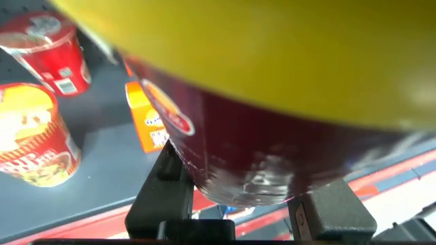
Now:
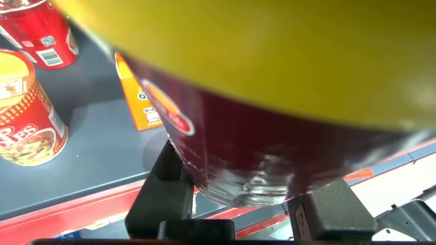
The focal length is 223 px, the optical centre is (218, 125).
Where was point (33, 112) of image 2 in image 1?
[53, 139]
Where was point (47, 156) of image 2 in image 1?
[62, 178]
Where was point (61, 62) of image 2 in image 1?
[75, 90]
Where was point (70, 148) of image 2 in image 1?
[82, 170]
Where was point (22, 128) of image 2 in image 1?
[43, 153]
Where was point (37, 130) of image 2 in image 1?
[56, 154]
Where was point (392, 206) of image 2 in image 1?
[393, 224]
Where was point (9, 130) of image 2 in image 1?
[32, 155]
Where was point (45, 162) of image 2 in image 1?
[60, 183]
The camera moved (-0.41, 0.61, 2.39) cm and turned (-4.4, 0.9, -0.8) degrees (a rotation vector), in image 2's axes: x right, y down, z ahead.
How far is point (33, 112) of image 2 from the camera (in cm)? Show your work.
In image 1: (53, 139)
Lens distortion: small
With the camera's turn undone = (53, 139) rotated by (4.4, -0.9, 0.8) degrees = (48, 120)
Disparity in x = 48 - 33 = 15 px
Pixels from centre = 48 - 218 = -170 px
Depth = (focal length * move right - pixels from centre * move ahead) / disparity = (223 * (-0.41) - (-170) * 2.39) / 15 = (-91.43 - (-406.3)) / 15 = 314.87 / 15 = 21.0 cm
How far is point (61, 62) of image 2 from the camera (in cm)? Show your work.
In image 1: (75, 90)
Lens distortion: small
With the camera's turn undone = (75, 90) rotated by (4.4, -0.9, 0.8) degrees = (68, 70)
Disparity in y = 70 - 62 = 8 px, too small to triangulate
Estimated depth ~ 32.9 cm
